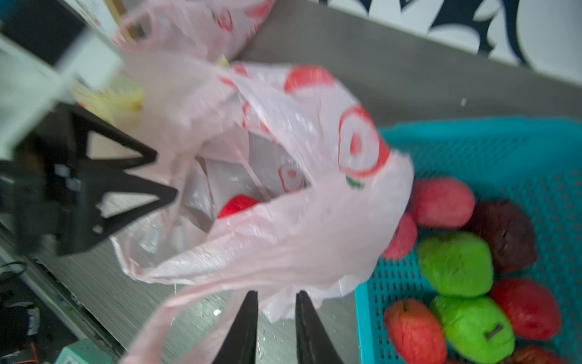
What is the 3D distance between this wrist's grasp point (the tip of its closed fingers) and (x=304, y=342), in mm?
28

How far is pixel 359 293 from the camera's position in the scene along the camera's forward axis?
0.203 meters

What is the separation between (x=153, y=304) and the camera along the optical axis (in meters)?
0.327

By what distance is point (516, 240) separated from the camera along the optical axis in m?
0.241

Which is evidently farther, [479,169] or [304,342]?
[479,169]

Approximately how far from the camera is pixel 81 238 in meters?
0.143

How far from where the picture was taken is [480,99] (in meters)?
0.353

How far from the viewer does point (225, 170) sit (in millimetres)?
350

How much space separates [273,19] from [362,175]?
0.462 metres

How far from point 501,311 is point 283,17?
0.592m

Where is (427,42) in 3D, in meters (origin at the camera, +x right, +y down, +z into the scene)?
(0.283, -0.256, 0.399)

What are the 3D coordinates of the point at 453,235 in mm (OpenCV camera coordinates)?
(208, 61, 250)

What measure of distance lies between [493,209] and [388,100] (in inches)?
8.68

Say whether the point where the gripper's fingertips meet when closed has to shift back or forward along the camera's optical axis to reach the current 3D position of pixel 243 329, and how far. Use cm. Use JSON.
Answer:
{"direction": "back", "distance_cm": 2.6}

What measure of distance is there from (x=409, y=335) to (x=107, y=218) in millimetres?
313

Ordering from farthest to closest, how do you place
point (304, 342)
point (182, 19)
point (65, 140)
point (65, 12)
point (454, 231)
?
point (182, 19) > point (454, 231) > point (65, 140) > point (65, 12) > point (304, 342)

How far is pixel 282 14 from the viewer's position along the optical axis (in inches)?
18.42

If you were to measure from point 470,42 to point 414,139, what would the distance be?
0.328 meters

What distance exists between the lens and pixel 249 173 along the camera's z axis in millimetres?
346

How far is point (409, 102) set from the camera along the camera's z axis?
1.206ft

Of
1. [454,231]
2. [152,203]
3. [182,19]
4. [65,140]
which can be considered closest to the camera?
[65,140]

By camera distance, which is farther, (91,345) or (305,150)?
(91,345)

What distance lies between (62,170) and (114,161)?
2.65 inches

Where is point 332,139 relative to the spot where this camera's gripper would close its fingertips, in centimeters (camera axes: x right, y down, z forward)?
(4.2, -8.7, 8.4)

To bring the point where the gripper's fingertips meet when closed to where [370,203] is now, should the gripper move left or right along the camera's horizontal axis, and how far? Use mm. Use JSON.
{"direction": "right", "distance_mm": 71}

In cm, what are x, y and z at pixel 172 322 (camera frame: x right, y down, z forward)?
(-17.2, 20.2, 31.6)

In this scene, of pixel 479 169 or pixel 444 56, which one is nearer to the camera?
pixel 479 169
